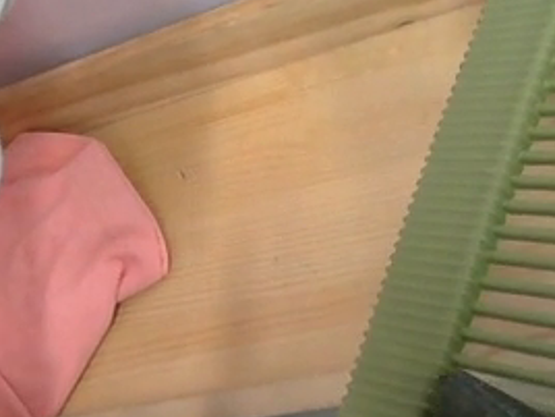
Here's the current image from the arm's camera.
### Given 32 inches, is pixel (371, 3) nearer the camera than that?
Yes

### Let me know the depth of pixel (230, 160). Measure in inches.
18.0 inches

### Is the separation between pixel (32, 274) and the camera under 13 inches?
No

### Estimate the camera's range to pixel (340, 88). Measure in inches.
17.7 inches

